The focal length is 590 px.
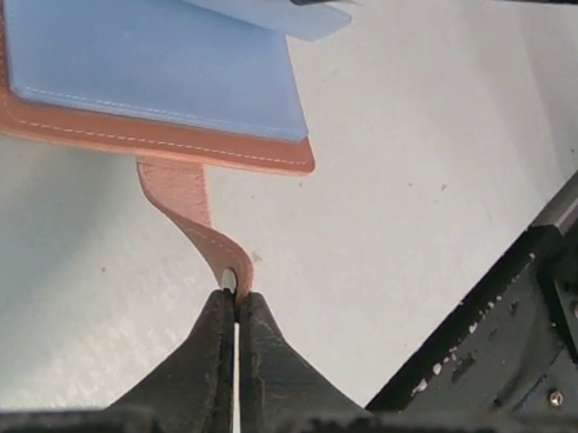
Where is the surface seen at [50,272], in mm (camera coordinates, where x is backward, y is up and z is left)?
(-176, -17, 73)

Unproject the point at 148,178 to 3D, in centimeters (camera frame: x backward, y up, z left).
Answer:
(-17.8, 1.1, 4.3)

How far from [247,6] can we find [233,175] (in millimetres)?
65

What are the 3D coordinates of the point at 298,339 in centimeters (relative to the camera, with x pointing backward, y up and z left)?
(-23.7, -5.0, -0.3)

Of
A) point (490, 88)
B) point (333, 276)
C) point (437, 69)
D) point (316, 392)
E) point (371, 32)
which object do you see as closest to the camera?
point (316, 392)

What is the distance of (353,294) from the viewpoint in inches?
10.13

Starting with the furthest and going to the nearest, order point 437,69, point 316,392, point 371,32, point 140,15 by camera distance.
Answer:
point 437,69, point 371,32, point 140,15, point 316,392

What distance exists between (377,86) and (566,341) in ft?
0.662

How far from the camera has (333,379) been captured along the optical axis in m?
0.249

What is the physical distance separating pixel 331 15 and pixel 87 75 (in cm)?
7.7

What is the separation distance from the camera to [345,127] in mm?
258

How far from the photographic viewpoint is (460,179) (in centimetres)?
30.8

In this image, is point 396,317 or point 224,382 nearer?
point 224,382

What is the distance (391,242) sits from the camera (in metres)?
0.274

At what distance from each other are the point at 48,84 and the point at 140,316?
83 mm

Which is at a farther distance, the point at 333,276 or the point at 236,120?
the point at 333,276

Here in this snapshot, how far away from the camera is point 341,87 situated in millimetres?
257

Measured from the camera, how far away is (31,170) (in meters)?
0.173

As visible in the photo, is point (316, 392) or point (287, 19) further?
point (287, 19)

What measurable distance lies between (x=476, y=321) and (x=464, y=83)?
123 mm

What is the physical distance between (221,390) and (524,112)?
1.023ft

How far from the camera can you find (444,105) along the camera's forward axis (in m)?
0.303

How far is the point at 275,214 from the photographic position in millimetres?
232
